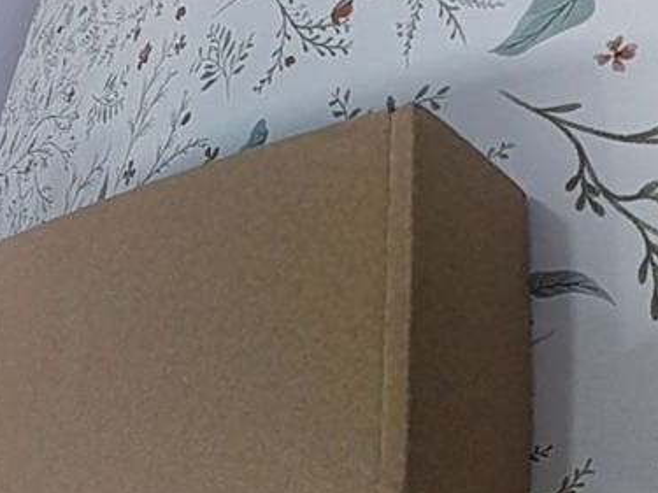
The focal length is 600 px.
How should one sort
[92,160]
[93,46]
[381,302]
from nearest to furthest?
1. [381,302]
2. [92,160]
3. [93,46]

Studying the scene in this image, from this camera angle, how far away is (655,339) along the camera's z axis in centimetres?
12.0

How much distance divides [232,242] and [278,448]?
0.149ft

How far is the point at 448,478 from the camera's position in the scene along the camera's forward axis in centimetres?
10.1

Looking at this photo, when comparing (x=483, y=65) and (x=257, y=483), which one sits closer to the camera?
(x=257, y=483)

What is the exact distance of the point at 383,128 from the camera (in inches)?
4.42

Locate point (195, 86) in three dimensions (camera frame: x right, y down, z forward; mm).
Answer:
(-67, -80, 288)

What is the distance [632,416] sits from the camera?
120mm

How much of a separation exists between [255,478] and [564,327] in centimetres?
8.1

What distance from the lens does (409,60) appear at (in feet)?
0.627

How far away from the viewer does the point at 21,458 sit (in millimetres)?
181

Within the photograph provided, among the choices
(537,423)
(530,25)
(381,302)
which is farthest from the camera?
(530,25)

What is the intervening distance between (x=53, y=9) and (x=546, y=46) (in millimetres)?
584

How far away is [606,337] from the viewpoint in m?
0.129

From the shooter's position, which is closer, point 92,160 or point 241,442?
point 241,442

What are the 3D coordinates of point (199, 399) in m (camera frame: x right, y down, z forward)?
(-0.029, 0.033, 0.127)

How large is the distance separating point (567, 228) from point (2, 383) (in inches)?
7.89

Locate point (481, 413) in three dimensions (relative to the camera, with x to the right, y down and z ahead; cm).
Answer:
(3.0, 3.3, 11.4)

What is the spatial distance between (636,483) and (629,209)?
65mm

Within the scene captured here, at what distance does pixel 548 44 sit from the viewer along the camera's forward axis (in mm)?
156

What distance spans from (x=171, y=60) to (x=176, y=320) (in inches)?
8.81

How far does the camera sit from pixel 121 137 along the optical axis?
13.38 inches

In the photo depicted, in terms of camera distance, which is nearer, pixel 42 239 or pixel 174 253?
pixel 174 253
